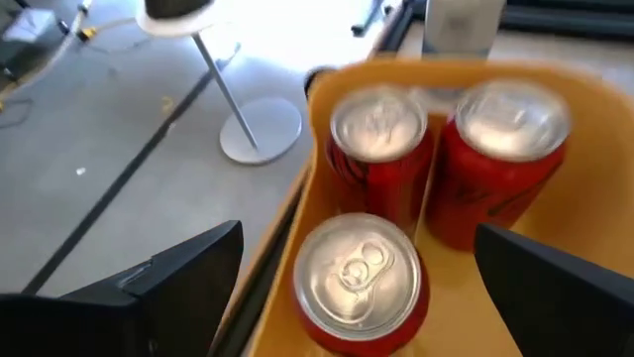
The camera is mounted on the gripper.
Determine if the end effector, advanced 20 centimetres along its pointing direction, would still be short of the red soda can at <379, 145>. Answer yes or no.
No.
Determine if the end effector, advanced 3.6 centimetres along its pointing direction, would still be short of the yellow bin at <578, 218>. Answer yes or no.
Yes.
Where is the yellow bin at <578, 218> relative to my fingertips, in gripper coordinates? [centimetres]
14.7 centimetres right / 3.2 centimetres down / 7.8 centimetres forward.
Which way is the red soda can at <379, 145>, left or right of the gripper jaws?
Right.
